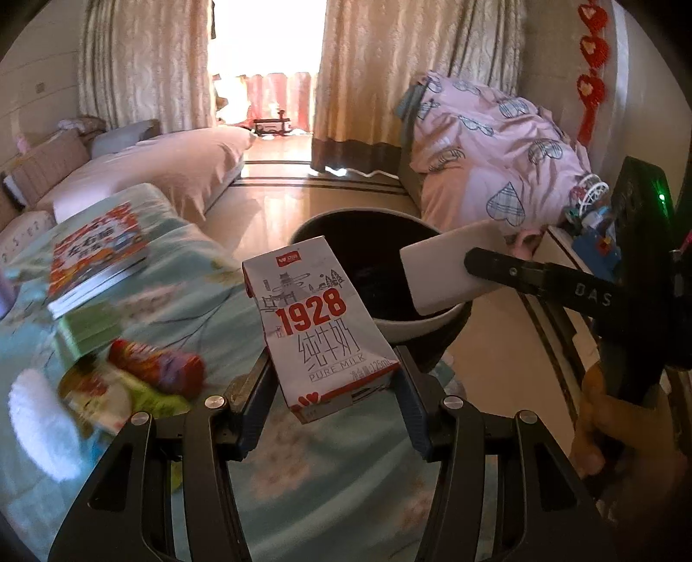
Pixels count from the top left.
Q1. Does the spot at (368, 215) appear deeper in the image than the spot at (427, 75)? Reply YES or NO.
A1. NO

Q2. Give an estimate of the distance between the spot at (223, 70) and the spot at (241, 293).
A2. 306.7 centimeters

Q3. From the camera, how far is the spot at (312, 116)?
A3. 263.5 centimeters

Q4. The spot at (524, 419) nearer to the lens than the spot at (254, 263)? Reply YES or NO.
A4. YES

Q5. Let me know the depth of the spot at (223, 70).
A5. 197.6 centimeters

